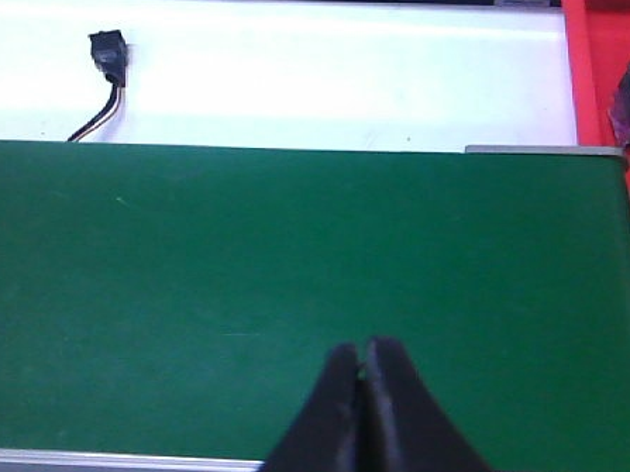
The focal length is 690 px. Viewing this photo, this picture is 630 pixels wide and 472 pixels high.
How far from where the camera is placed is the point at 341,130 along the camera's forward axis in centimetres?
42.9

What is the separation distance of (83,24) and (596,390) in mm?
404

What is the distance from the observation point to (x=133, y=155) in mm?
346

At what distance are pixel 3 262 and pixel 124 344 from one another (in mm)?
72

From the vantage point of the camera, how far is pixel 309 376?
28.8 centimetres

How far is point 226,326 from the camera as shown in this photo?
0.302m

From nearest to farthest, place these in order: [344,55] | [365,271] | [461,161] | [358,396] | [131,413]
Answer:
[358,396] < [131,413] < [365,271] < [461,161] < [344,55]

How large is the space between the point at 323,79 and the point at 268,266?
0.180 meters

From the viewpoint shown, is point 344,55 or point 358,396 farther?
point 344,55

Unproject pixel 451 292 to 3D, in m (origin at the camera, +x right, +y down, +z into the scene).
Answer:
(0.060, 0.025, 0.300)

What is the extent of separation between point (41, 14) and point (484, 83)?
310 millimetres

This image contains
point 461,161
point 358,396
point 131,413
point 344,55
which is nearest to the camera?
point 358,396

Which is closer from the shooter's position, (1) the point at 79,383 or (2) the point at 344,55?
(1) the point at 79,383

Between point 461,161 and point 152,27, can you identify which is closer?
point 461,161

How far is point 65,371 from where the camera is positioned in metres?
0.298

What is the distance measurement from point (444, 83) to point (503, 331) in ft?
0.670

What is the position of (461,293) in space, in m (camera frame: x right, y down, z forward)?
(0.064, 0.025, 0.299)

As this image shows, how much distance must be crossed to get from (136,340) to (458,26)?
300mm

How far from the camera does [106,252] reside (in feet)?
1.059

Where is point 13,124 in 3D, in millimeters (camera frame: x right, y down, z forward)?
(-189, -71, 452)

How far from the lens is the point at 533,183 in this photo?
32.1cm

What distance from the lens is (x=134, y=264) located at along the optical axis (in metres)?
0.319

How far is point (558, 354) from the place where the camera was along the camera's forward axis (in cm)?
28.3
